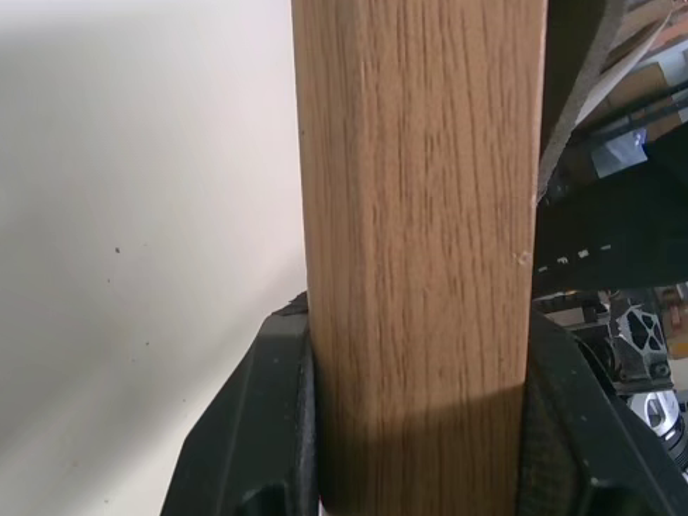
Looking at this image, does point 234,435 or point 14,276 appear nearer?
point 234,435

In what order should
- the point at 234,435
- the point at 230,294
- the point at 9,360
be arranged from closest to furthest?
the point at 234,435
the point at 9,360
the point at 230,294

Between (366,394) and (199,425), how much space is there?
2.0 cm

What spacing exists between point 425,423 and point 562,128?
0.054 metres

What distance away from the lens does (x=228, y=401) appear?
0.217 ft

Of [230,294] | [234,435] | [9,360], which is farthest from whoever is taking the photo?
[230,294]

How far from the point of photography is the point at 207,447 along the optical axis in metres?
0.061

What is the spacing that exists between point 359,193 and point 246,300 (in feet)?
0.802

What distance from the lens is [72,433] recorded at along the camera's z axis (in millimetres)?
204

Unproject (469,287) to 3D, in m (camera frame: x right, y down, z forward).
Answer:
(0.015, 0.004, 0.067)

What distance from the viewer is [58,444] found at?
199 millimetres

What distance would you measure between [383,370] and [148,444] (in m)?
0.191

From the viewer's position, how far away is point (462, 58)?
0.210ft

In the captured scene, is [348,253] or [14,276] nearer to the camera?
[348,253]

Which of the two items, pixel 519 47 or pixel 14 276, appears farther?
pixel 14 276

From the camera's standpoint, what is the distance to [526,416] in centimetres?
7.1

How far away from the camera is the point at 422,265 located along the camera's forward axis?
6.7 cm

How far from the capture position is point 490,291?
0.222 ft

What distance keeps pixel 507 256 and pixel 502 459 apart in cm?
2.7

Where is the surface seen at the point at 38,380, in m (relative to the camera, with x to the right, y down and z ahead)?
(-0.112, 0.045, 0.202)

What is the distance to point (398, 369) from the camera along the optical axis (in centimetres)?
6.8

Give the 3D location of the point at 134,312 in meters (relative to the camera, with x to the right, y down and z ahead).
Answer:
(-0.092, 0.024, 0.243)

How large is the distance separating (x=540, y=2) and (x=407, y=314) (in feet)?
0.132
